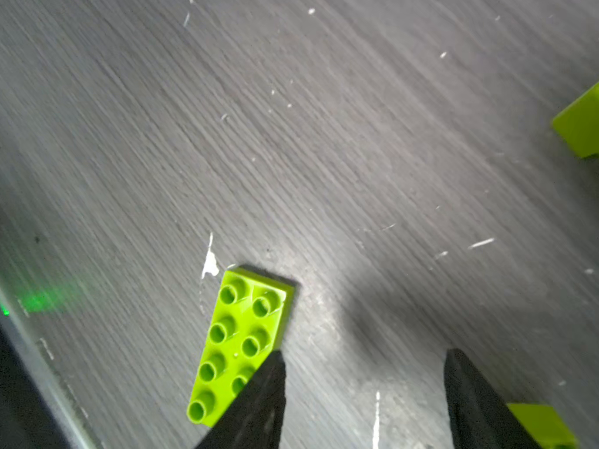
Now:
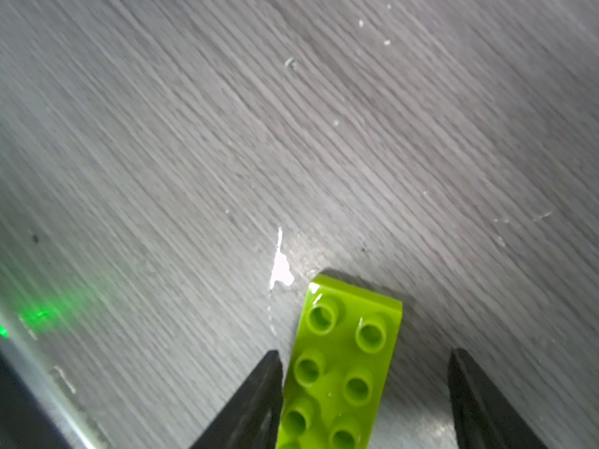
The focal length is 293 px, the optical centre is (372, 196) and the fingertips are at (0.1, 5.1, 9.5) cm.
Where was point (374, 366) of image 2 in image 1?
[263, 330]
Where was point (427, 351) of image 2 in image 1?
[309, 325]
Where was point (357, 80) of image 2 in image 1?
[269, 130]
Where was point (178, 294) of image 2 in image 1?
[136, 282]
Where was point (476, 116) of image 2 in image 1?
[346, 157]
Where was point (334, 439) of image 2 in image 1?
[233, 384]
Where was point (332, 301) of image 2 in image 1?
[238, 283]
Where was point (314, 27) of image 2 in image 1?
[242, 94]
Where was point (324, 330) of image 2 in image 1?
[229, 304]
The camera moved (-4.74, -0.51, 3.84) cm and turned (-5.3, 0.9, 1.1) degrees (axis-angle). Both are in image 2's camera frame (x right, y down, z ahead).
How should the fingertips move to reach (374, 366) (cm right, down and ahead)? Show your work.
Same point in image 1: (263, 330)
Lens distortion: small
With the camera's turn undone = (263, 330) rotated by (5.3, -0.9, -1.1) degrees = (264, 301)
Disparity in x = 264 − 374 = -110 px
Pixels from centre = 264 − 372 = -108 px
Depth = (focal length × move right − pixels from centre × move ahead) ÷ disparity = (293 × (-4.74) − (-108) × 3.84) ÷ (-110) = (-1388.82 − (-414.72)) ÷ (-110) = -974.1 ÷ (-110) = 8.9 cm
Right of the camera ≈ 0.0 cm
Down from the camera ≈ 4.8 cm
From the fingertips = (right, down, depth) − fingertips = (0.0, 4.8, 8.9) − (0.1, 5.1, 9.5) = (-0.1, -0.3, -0.6) cm
Would the fingertips close on that exact spot? yes
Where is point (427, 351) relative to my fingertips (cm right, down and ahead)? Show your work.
Same point in image 1: (309, 325)
Lens distortion: small
With the camera's turn undone = (309, 325) rotated by (5.3, -0.9, -1.1) degrees = (309, 295)
Disparity in x = 309 − 427 = -118 px
Pixels from centre = 309 − 372 = -63 px
Depth = (focal length × move right − pixels from centre × move ahead) ÷ disparity = (293 × (-4.74) − (-63) × 3.84) ÷ (-118) = (-1388.82 − (-241.92)) ÷ (-118) = -1146.9 ÷ (-118) = 9.7 cm
Right of the camera ≈ 1.8 cm
Down from the camera ≈ 4.8 cm
From the fingertips = (right, down, depth) − fingertips = (1.8, 4.8, 9.7) − (0.1, 5.1, 9.5) = (1.7, -0.3, 0.2) cm
Would the fingertips close on that exact spot? yes
